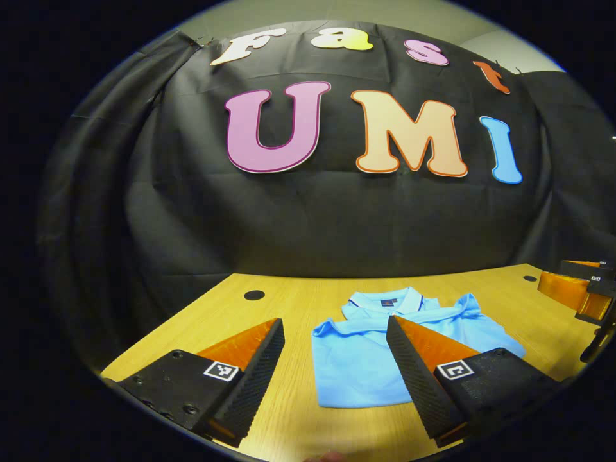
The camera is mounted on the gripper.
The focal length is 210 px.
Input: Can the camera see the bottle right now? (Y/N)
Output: N
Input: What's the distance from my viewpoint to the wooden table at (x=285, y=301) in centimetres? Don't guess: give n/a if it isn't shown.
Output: 42.8 cm, roughly.
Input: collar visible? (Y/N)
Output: Y
